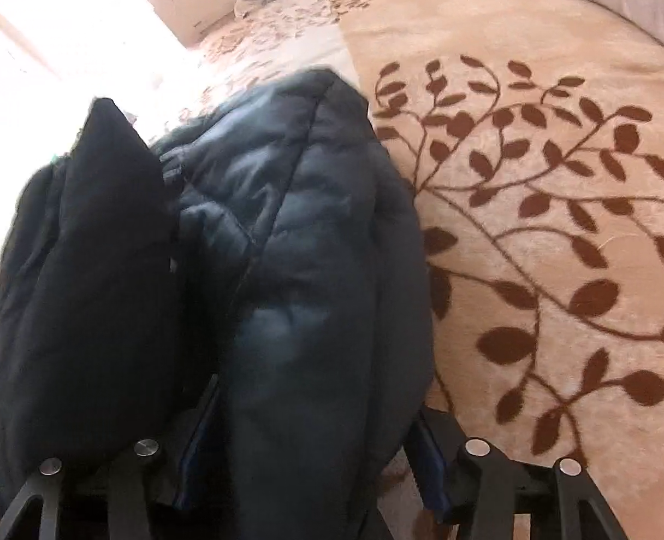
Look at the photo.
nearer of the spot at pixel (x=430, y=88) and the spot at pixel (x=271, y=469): spot at pixel (x=271, y=469)
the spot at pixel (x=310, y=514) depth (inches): 2.7
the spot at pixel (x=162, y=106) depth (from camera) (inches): 30.6
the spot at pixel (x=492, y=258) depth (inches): 5.7
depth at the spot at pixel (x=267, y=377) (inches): 3.3
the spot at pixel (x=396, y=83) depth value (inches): 10.3
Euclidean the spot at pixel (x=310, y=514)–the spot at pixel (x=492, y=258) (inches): 5.1
